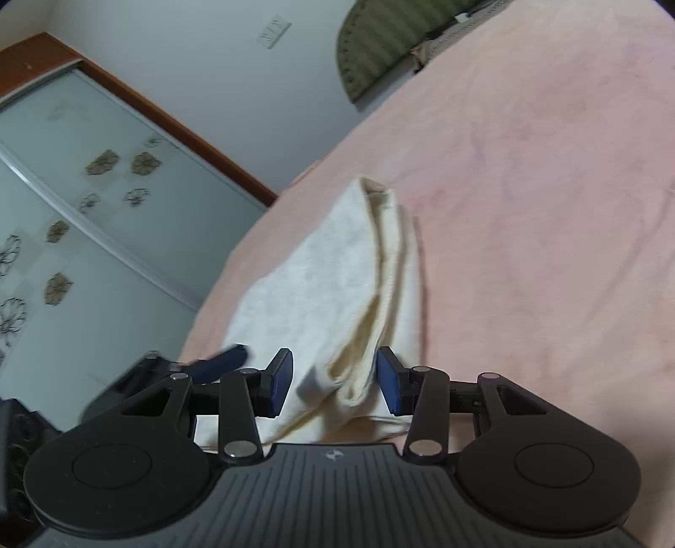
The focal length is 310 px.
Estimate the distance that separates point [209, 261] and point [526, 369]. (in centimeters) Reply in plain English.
Point [209, 261] and point [526, 369] are 133.3 centimeters apart.
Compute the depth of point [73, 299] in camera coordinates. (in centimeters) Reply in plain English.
From the viewpoint of this photo, point [73, 299] is 78.2 centimeters away.
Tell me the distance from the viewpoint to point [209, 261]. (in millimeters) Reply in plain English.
Along the camera's viewing axis, point [209, 261] is 1275 millimeters out.
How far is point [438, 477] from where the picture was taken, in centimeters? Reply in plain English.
The distance from the camera to point [438, 477] is 4.8 centimeters.
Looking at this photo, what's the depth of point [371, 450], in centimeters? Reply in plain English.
From the lens, point [371, 450] is about 5.7 centimeters away.
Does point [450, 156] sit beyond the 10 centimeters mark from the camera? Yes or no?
Yes
